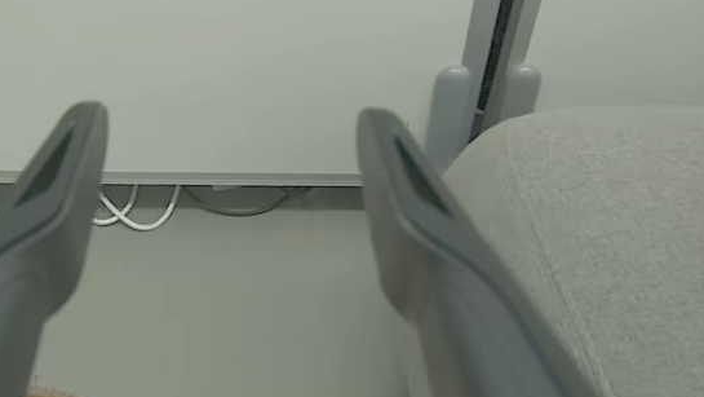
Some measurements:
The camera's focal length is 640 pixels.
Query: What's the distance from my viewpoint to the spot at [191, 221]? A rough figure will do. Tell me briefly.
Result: That's 85cm.
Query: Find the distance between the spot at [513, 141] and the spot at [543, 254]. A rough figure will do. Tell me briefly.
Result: roughly 11cm
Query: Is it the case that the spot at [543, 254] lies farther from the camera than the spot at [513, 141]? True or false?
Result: false
